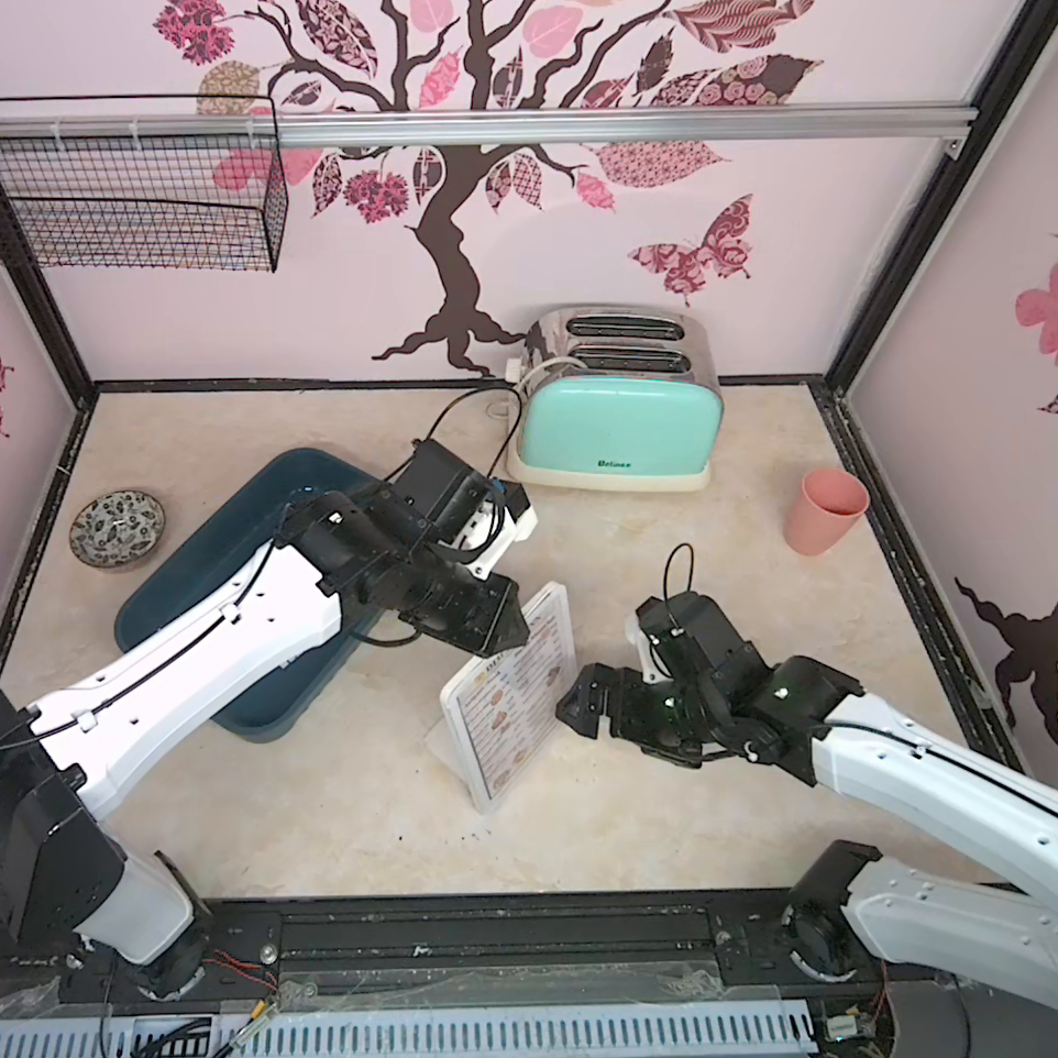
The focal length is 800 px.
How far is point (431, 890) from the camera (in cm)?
79.5
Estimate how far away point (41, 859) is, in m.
0.40
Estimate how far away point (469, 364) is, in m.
1.26
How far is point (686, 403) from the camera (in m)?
1.00
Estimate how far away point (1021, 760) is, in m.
0.92
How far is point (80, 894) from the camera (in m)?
0.45
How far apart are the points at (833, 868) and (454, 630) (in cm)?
38.4
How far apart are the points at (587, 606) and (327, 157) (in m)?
0.65
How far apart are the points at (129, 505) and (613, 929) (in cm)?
74.6
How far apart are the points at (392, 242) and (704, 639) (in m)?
0.70
